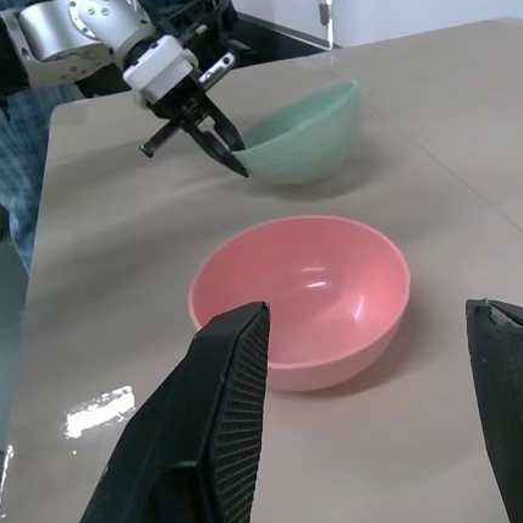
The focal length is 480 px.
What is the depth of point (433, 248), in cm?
38.9
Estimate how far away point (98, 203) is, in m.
0.479
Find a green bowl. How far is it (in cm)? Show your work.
Pixel: (304, 141)
Edges: (249, 172), (360, 113)
Size in the image = sqrt((360 - 249)^2 + (172 - 113)^2) = 126 px
Physical size ≈ 11.7 cm
Distance from the camera = focal length * physical size / size in the image = 480 * 11.7 / 126 = 44.6 cm
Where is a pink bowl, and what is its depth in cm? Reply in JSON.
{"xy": [332, 279], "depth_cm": 35.7}
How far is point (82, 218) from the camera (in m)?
0.461
